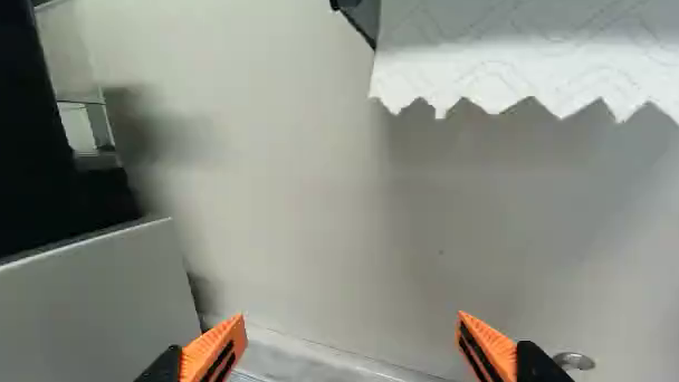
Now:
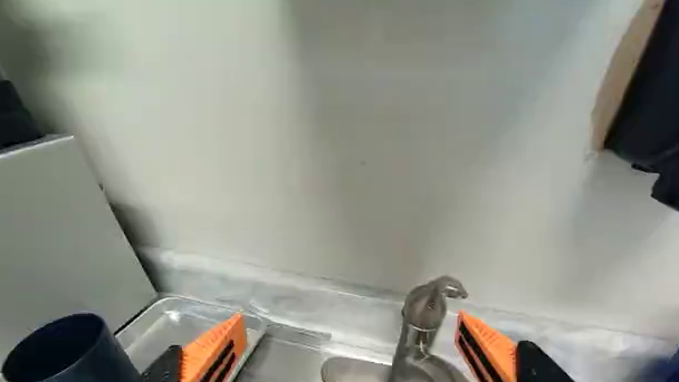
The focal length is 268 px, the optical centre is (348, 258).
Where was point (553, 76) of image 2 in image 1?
[653, 185]
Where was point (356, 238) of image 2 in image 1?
[427, 324]
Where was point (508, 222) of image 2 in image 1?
[606, 322]
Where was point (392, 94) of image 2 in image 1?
[480, 193]
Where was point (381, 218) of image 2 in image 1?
[457, 306]
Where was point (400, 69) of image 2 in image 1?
[490, 173]
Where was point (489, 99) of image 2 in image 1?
[584, 203]
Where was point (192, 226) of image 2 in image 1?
[255, 298]
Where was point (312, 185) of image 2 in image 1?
[385, 270]
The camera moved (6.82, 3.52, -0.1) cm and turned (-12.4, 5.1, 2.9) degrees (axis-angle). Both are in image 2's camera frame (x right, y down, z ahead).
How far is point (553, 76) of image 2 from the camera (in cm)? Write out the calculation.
In image 1: (653, 185)
Lens distortion: too large to triangulate
Depth by eye ≈ 24.7 cm
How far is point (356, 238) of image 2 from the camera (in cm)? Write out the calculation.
In image 1: (427, 324)
Lens distortion: small
Corrected for the turn = (427, 324) rotated by (12.4, -5.1, -2.9) degrees = (401, 261)
Parallax in x = 401 - 356 = 45 px
Pixels from centre = 401 - 348 = 53 px
Depth = (focal length * move right - pixels from centre * move ahead) / parallax = (268 * 6.82 - 53 * (-0.1)) / 45 = (1827.76 - (-5.3)) / 45 = 1833.06 / 45 = 40.7 cm
